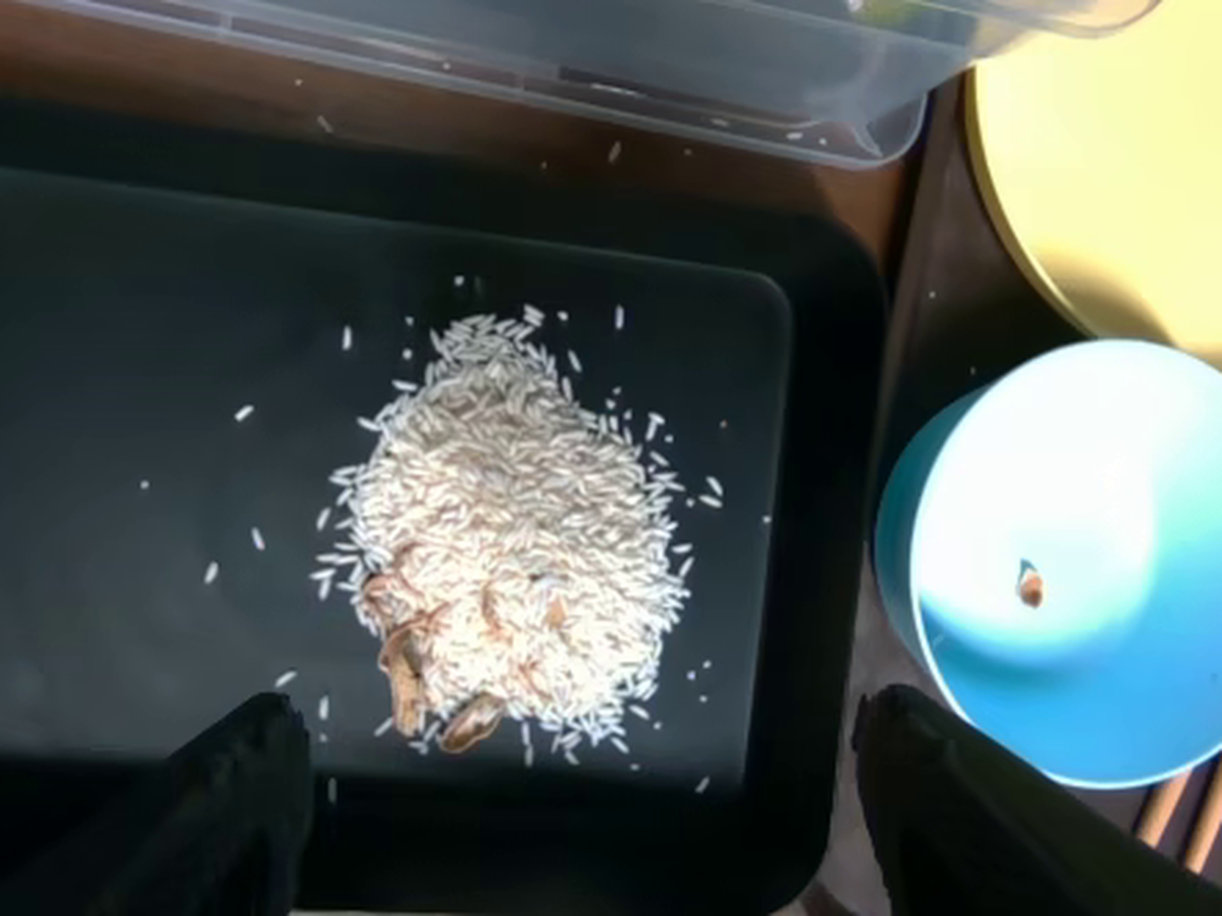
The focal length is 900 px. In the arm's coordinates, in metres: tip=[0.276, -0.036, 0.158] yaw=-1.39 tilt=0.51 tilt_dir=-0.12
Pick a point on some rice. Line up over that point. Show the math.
Rice: at (508, 503)
Spot straight below the gripper: (477, 555)
Error right in the picture ≈ 0.009 m
Error up in the picture ≈ 0.015 m
Picture right, in the arm's axes = (cos(yaw), sin(yaw)) = (cos(-1.39), sin(-1.39)) = (0.180, -0.984)
Picture up, in the arm's axes = (-sin(yaw), cos(yaw)) = (0.984, 0.180)
Move = error right * picture right + error up * picture up = 0.009 * (0.180, -0.984) + 0.015 * (0.984, 0.180) = (0.016, -0.006) m
Goal = tip + move = (0.276, -0.036) + (0.016, -0.006) = (0.292, -0.042) m
Length of the move = sqrt(0.016^2 + (-0.006)^2) = 0.017 m
Lined up to begin with (within 0.02 m)? 0.017 < 0.02, so yes
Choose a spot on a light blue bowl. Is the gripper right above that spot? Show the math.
Light blue bowl: at (1104, 473)
Spot straight below the gripper: (477, 555)
Error right in the picture ≈ 0.195 m
Error up in the picture ≈ 0.024 m
Picture right, in the arm's axes = (cos(yaw), sin(yaw)) = (cos(-1.39), sin(-1.39)) = (0.180, -0.984)
Picture up, in the arm's axes = (-sin(yaw), cos(yaw)) = (0.984, 0.180)
Move = error right * picture right + error up * picture up = 0.195 * (0.180, -0.984) + 0.024 * (0.984, 0.180) = (0.059, -0.188) m
Goal = tip + move = (0.276, -0.036) + (0.059, -0.188) = (0.335, -0.224) m
Length of the move = sqrt(0.059^2 + (-0.188)^2) = 0.197 m
Lined up (within 0.02 m)? 0.197 >= 0.02, so no
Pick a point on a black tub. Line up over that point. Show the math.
Black tub: at (51, 280)
Spot straight below the gripper: (477, 555)
Error right in the picture ≈ -0.116 m
Error up in the picture ≈ 0.074 m
Picture right, in the arm's axes = (cos(yaw), sin(yaw)) = (cos(-1.39), sin(-1.39)) = (0.180, -0.984)
Picture up, in the arm's axes = (-sin(yaw), cos(yaw)) = (0.984, 0.180)
Move = error right * picture right + error up * picture up = -0.116 * (0.180, -0.984) + 0.074 * (0.984, 0.180) = (0.052, 0.127) m
Goal = tip + move = (0.276, -0.036) + (0.052, 0.127) = (0.328, 0.091) m
Length of the move = sqrt(0.052^2 + 0.127^2) = 0.137 m
Lined up to begin with (within 0.02 m)? 0.137 >= 0.02, so no
